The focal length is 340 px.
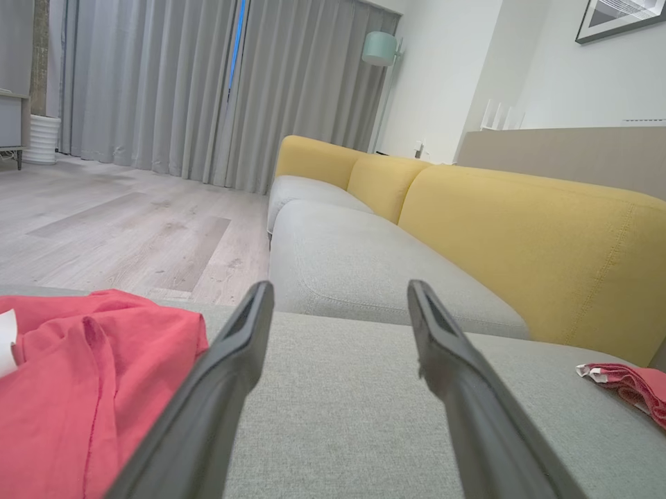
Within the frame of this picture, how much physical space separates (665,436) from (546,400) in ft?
0.472

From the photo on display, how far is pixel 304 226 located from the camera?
1.078 m

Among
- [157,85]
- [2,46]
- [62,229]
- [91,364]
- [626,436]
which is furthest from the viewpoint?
[157,85]

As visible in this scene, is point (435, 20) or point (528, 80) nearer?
point (528, 80)

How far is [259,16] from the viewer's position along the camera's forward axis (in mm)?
3185

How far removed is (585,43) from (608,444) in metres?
1.872

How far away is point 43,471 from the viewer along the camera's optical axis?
0.146 m

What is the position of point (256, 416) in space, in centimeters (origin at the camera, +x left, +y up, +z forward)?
(5.9, -12.8, 25.5)

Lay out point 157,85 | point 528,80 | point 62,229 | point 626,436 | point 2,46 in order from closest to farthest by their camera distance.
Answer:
point 626,436, point 62,229, point 528,80, point 2,46, point 157,85

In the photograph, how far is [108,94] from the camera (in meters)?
3.109

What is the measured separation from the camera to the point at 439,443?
26.7cm

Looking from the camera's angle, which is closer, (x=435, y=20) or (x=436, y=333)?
(x=436, y=333)

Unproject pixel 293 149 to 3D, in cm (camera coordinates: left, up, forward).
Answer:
(31.8, 80.3, 277.3)

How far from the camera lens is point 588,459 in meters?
0.286

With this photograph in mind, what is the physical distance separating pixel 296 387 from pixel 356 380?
0.204 ft

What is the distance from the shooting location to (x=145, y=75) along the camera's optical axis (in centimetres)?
313.4

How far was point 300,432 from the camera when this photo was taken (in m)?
0.248

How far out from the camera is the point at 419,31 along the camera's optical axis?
9.176 ft

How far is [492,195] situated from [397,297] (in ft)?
2.011

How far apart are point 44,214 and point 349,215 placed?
1.454 m

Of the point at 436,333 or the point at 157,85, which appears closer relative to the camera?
the point at 436,333

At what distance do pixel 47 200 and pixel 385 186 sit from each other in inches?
72.05

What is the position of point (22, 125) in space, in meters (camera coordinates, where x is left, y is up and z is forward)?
(2.024, 0.811, 2.190)
